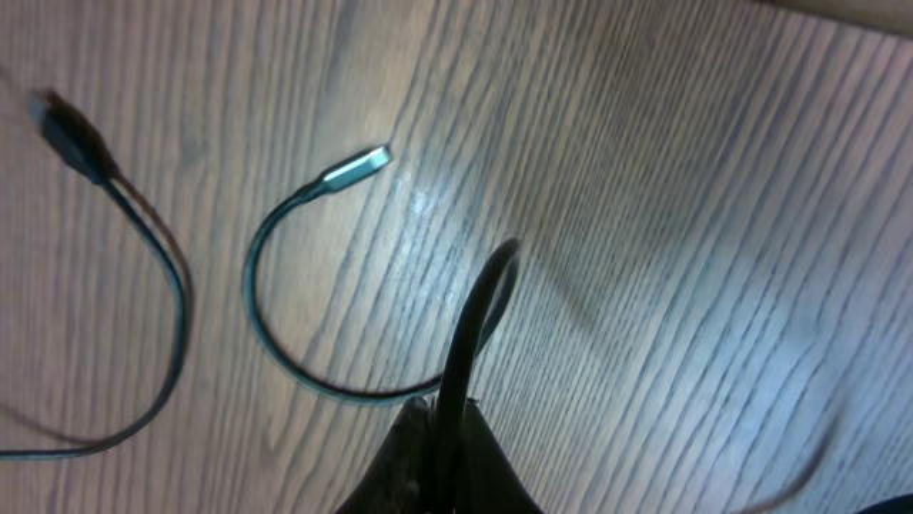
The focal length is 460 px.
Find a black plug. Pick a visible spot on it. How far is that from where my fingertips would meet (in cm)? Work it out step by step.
Where the fingertips would meet: pixel (451, 425), depth: about 9.5 cm
Black plug: pixel (72, 134), depth: about 20.9 cm
Forward = object depth - fingertip depth = 20.9 - 9.5 = 11.4 cm
Right of the fingertips: about -17.4 cm
Down from the fingertips: about -9.0 cm
Total distance = sqrt(forward^2 + right^2 + down^2) = sqrt(11.4^2 + (-17.4)^2 + (-9.0)^2) = 22.7 cm
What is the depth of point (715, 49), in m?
0.177
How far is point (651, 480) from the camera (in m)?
0.224
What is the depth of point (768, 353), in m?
0.203
